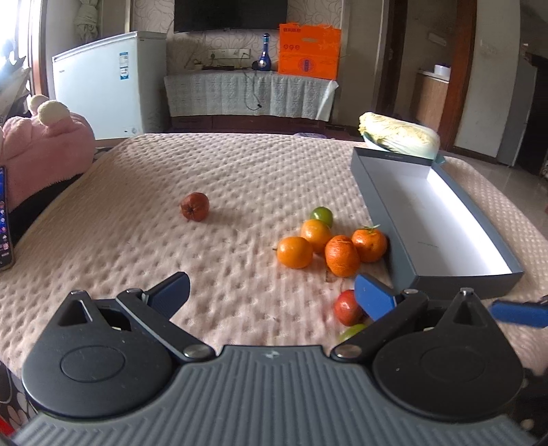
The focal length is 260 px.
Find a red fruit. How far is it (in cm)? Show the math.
Location: (195, 205)
Edges: (180, 206), (209, 206)
Apparent size = 209 - 180 = 29 px
Real size ~ 3.4 cm
Distance from the camera = focal length * real size / apparent size = 260 * 3.4 / 29 = 30.5 cm
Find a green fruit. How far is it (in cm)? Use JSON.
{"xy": [322, 214], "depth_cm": 28.5}
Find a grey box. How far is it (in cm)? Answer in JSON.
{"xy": [444, 246], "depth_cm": 27.4}
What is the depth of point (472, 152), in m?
2.175
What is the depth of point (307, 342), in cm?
18.0
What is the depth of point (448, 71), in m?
2.114
